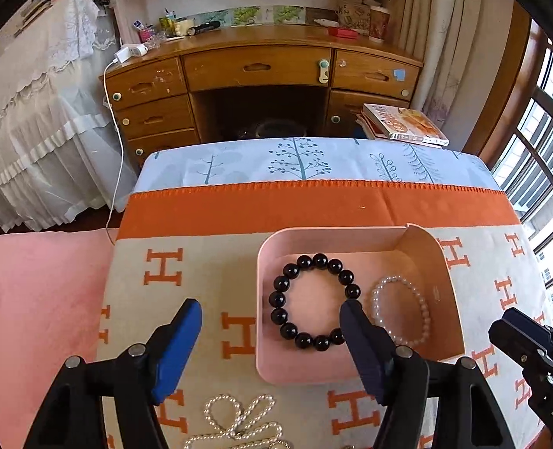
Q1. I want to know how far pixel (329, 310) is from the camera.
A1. Approximately 207 millimeters

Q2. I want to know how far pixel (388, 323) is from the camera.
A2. Approximately 195 millimeters

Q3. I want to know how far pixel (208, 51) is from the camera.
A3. Approximately 603 millimeters

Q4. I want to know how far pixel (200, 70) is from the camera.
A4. Approximately 658 millimeters

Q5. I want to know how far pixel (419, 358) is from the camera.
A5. Approximately 64 millimeters

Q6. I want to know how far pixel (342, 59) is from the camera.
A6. Approximately 637 millimeters

